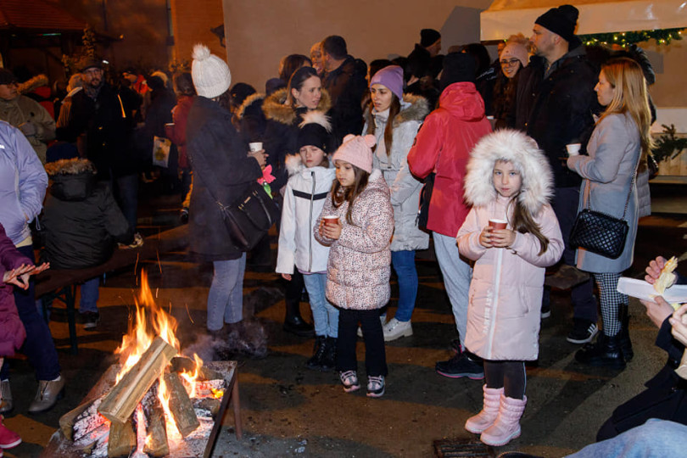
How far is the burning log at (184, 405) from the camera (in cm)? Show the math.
Edge pixels: (166, 373), (192, 432)
Actual size: about 37.3 cm
Apparent size = sqrt((192 - 166)^2 + (432 - 373)^2) = 64 px
Focal length: about 570 px
Depth = focal length * actual size / apparent size = 570 * 37.3 / 64 = 332.2 cm
